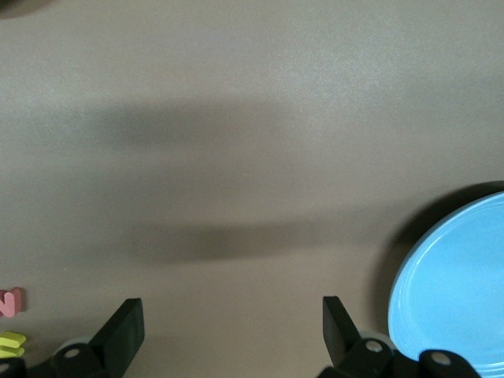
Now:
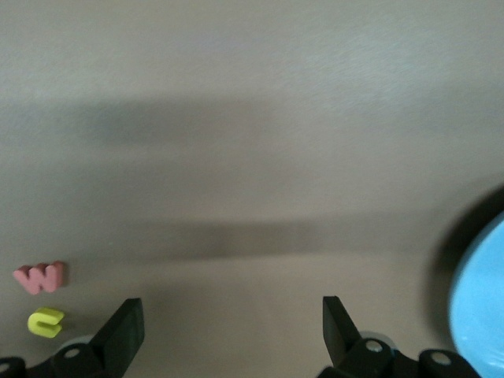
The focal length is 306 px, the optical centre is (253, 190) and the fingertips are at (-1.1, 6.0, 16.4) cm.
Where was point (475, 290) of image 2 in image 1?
[426, 282]
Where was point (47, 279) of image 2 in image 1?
[6, 305]
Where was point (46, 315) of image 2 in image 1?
[7, 339]
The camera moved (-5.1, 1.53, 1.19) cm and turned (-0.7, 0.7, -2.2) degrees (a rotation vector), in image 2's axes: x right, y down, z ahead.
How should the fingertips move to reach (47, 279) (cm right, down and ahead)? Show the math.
Same point in image 1: (6, 305)
Lens distortion: small
Without the rotation = (6, 305) rotated by (0.7, -0.7, 2.2) degrees = (-3, 292)
Disparity in x = -3 - 47 = -50 px
Pixels from centre = -3 - 253 = -256 px
Depth = (focal length × move right - pixels from centre × move ahead) / disparity = (306 × (-5.1) - (-256) × 1.19) / (-50) = (-1560.6 - (-304.64)) / (-50) = -1255.96 / (-50) = 25.1 cm
Right of the camera ≈ -17.1 cm
Down from the camera ≈ 7.4 cm
From the fingertips = (right, down, depth) - fingertips = (-17.1, 7.4, 25.1) - (-1.1, 6.0, 16.4) = (-16.0, 1.4, 8.7) cm
Between the fingers? no
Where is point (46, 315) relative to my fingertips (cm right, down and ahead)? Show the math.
Same point in image 1: (7, 339)
Lens distortion: small
Without the rotation = (7, 339) rotated by (0.7, -0.7, 2.2) degrees = (-3, 326)
Disparity in x = -3 - 46 = -49 px
Pixels from centre = -3 - 253 = -256 px
Depth = (focal length × move right - pixels from centre × move ahead) / disparity = (306 × (-5.1) - (-256) × 1.19) / (-49) = (-1560.6 - (-304.64)) / (-49) = -1255.96 / (-49) = 25.6 cm
Right of the camera ≈ -17.6 cm
Down from the camera ≈ 10.7 cm
From the fingertips = (right, down, depth) - fingertips = (-17.6, 10.7, 25.6) - (-1.1, 6.0, 16.4) = (-16.5, 4.7, 9.2) cm
Between the fingers? no
